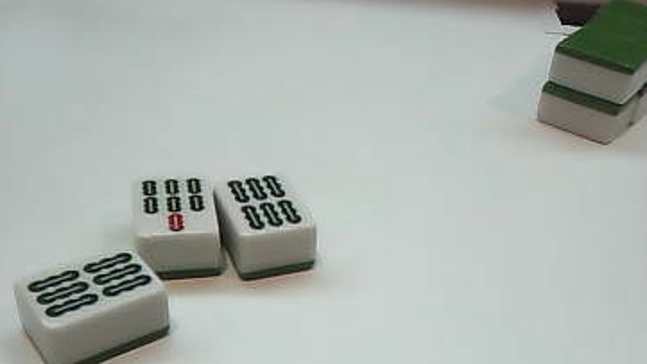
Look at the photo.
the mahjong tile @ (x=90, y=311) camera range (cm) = 27.2
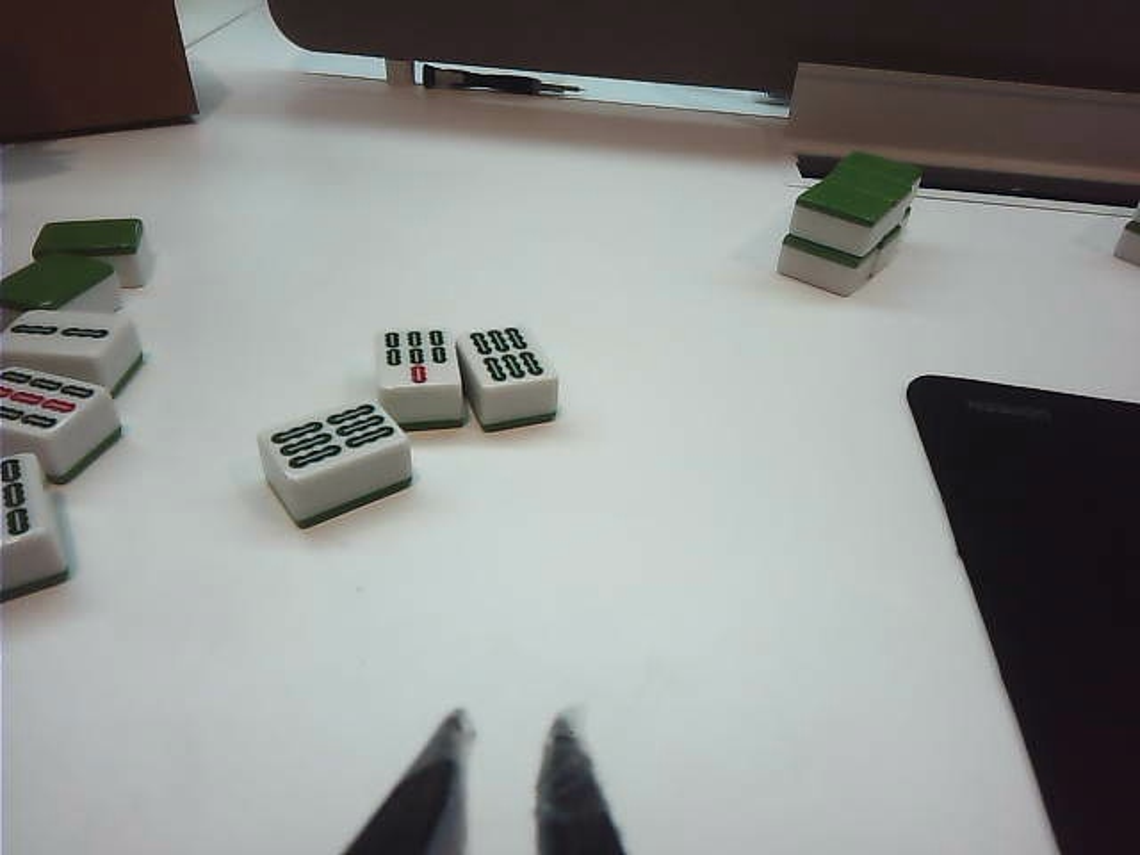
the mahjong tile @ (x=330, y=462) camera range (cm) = 27.2
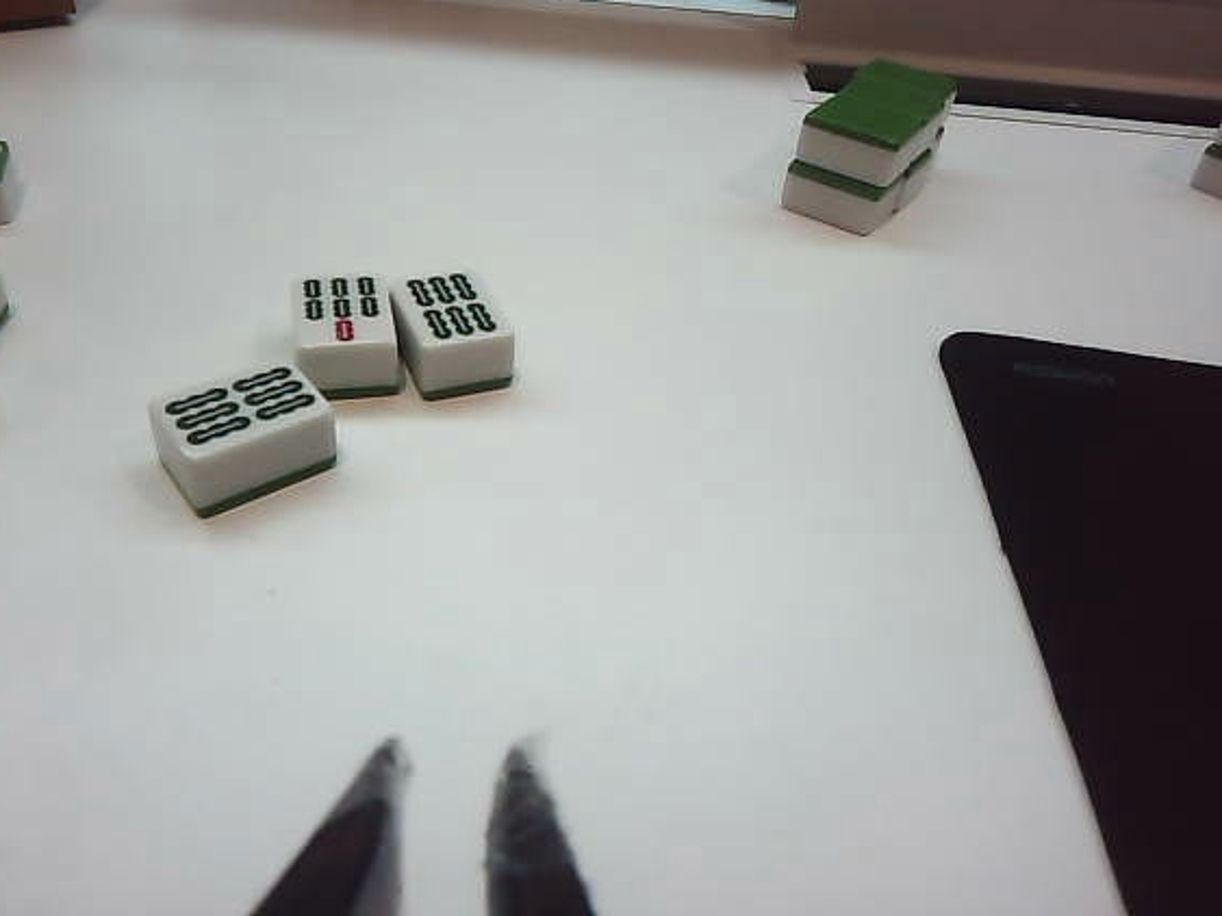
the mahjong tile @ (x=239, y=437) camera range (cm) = 27.2
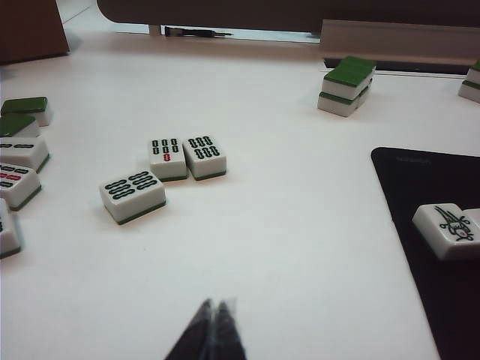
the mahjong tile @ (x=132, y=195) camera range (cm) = 27.1
